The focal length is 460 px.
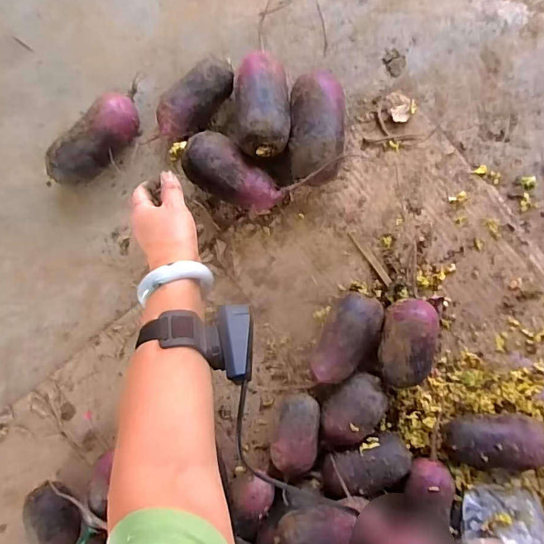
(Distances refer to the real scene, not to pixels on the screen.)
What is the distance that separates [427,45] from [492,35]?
7.5 centimetres

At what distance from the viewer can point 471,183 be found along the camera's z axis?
1.777 ft

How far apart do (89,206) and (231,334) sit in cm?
31.7

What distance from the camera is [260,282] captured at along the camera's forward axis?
0.573 metres

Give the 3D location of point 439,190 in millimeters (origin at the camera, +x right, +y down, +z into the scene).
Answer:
(197, -95, 545)

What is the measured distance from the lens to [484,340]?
21.26 inches

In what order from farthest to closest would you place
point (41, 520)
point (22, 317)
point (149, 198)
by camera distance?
point (22, 317) > point (41, 520) > point (149, 198)

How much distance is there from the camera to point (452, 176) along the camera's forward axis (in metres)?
0.545

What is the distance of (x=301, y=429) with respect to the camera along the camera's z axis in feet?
1.672

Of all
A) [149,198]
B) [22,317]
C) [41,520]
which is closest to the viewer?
[149,198]

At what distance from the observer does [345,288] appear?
556 mm

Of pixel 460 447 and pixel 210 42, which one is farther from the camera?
pixel 210 42

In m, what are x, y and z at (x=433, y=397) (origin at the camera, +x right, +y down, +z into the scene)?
(0.194, 0.150, 0.546)

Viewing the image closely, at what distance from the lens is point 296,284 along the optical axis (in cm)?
56.9

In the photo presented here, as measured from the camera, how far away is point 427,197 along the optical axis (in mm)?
546

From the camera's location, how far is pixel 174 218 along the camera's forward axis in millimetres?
451

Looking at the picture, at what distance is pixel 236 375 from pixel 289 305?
0.192 m

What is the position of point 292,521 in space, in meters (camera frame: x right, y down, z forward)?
(0.022, 0.266, 0.480)

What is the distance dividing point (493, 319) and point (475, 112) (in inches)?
9.61

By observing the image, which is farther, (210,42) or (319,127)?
(210,42)

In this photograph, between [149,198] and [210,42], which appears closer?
[149,198]

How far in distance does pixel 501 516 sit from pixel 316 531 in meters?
0.209

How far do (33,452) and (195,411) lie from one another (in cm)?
40.0
